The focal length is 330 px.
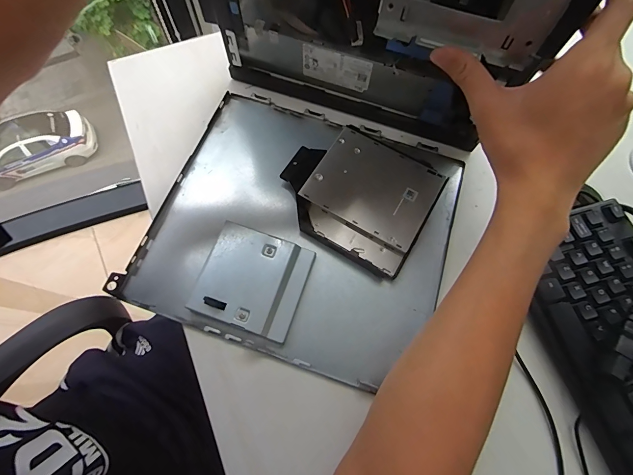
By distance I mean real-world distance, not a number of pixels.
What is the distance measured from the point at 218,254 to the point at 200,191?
8.8 cm

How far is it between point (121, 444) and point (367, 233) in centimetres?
41.0

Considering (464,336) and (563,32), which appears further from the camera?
(563,32)

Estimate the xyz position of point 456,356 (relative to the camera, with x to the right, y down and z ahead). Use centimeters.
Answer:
(9.1, 7.7, 21.4)

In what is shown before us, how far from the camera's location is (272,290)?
1.010 ft

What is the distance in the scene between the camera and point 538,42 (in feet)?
0.817

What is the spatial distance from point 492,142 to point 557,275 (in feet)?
0.534

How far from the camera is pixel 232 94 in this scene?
16.08 inches

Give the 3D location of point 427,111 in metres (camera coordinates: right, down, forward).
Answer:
(0.123, -0.140, 0.365)

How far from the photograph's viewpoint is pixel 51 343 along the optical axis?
1.523 feet

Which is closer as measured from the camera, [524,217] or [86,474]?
[524,217]

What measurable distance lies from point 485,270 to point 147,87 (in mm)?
430

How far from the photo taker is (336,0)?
0.337 metres

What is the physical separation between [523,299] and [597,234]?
0.595 ft

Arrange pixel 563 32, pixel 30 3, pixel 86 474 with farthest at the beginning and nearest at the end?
pixel 86 474 → pixel 563 32 → pixel 30 3

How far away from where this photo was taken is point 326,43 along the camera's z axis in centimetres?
34.6

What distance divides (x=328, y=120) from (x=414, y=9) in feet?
0.514

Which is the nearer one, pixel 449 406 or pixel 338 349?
pixel 449 406

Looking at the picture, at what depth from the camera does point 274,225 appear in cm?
35.9

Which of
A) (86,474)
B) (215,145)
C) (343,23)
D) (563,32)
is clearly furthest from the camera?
(215,145)

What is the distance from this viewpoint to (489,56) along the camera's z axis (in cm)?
26.6

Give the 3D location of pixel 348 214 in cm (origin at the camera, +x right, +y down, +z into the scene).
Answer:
(3.3, -2.4, 34.2)

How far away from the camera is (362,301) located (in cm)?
32.7
